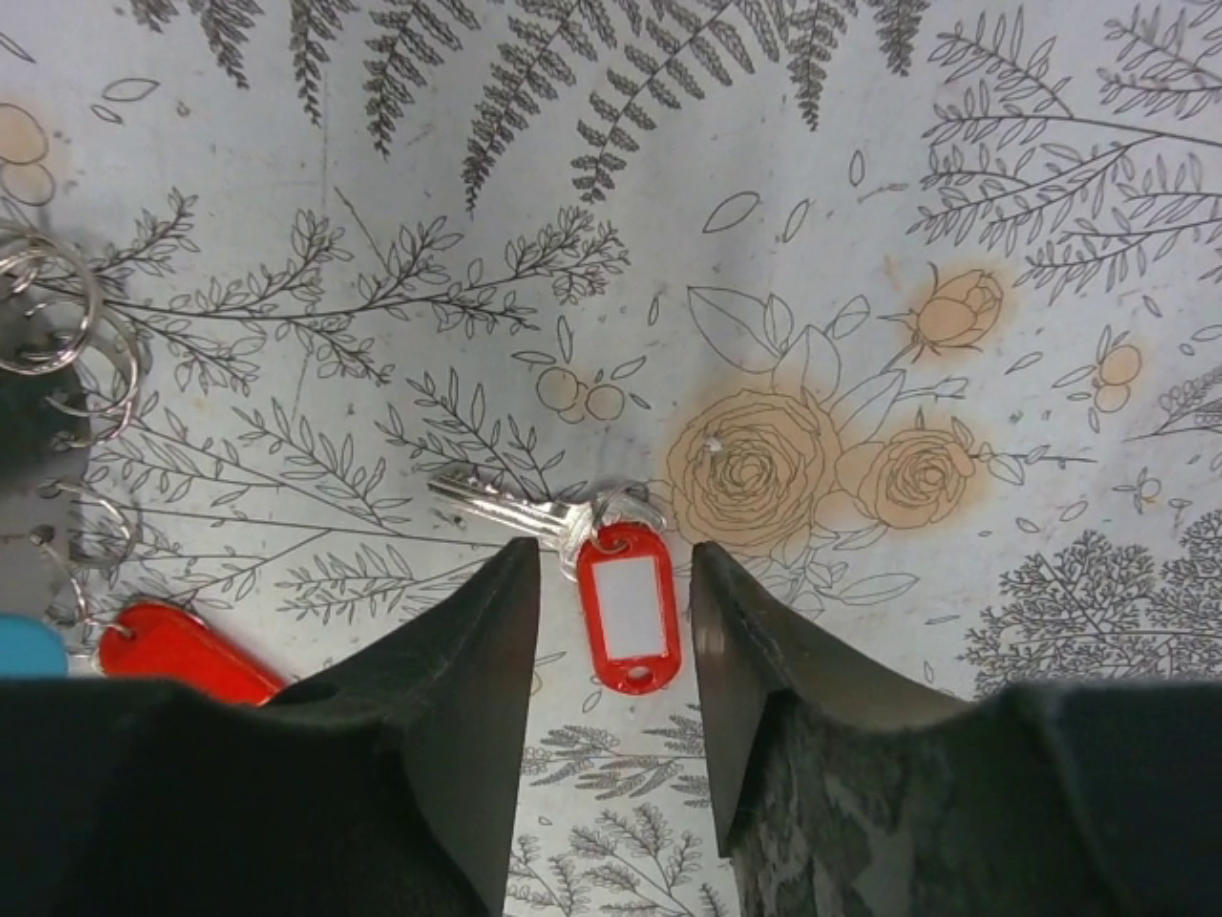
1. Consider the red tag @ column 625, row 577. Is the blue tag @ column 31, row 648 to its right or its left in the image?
left
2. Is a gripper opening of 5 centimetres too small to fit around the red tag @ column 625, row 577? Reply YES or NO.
NO
